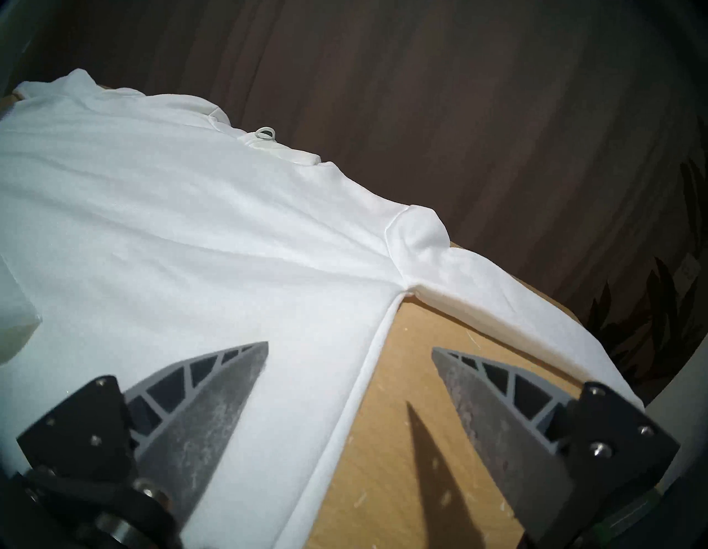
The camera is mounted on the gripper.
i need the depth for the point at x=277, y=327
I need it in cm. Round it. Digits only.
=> 14
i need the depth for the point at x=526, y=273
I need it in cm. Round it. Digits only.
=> 99
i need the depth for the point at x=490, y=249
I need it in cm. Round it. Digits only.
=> 99
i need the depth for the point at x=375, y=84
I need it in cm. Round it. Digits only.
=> 86
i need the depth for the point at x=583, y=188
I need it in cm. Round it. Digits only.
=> 82
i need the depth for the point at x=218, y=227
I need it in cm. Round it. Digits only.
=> 19
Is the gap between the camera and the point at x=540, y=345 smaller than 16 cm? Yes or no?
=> No
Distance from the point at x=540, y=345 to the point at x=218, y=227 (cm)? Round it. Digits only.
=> 28
